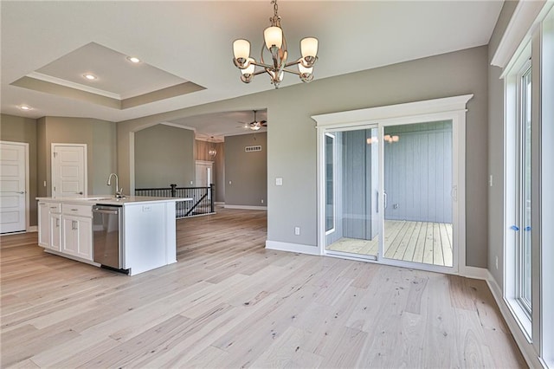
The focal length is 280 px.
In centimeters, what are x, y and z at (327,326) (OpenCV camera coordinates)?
(42, 118, 228)

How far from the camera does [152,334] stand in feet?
7.13

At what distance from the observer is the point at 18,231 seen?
655cm

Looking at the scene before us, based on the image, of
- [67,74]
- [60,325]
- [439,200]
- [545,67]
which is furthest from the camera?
[67,74]

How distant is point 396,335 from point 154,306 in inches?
85.8

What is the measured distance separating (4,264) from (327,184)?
4965 mm

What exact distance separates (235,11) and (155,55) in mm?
1431

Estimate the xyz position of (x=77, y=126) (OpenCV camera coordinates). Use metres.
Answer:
(-4.94, -1.43, 6.85)

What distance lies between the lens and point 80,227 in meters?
4.02

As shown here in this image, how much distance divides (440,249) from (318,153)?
2.21 meters

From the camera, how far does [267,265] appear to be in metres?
3.96

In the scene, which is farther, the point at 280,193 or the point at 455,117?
the point at 280,193

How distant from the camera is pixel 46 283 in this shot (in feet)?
10.8

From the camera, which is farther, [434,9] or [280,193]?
[280,193]

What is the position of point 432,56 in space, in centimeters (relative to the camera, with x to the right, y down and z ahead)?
(201, -165, 358)

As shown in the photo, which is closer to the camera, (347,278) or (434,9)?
(434,9)

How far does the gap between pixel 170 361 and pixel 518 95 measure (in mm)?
3541

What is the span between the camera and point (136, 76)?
16.0 ft

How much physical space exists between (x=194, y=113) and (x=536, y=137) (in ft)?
18.3

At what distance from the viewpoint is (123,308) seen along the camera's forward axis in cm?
262

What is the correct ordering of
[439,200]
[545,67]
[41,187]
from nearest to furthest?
[545,67] → [439,200] → [41,187]

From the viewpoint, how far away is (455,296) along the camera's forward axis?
2852mm

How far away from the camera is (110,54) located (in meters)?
4.02
